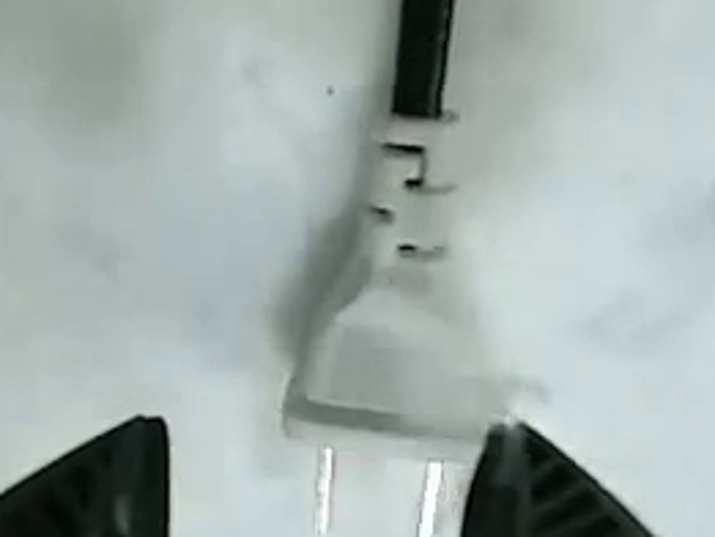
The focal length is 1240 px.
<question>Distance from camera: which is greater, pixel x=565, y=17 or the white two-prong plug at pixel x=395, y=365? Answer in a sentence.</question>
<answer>That's the white two-prong plug at pixel x=395, y=365.</answer>
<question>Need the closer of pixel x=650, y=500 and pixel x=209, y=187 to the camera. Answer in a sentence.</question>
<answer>I'd say pixel x=209, y=187.</answer>
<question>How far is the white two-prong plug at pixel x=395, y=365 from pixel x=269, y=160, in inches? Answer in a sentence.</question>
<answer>The distance is about 1.2 in.</answer>
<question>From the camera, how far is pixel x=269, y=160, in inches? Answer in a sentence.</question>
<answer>It's about 5.6 in away.</answer>
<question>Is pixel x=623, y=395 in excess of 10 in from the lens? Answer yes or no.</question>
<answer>no</answer>
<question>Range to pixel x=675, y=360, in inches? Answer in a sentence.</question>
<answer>It's roughly 6.1 in from the lens.</answer>
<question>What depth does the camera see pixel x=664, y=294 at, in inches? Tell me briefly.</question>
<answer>Close to 6.0 in.</answer>
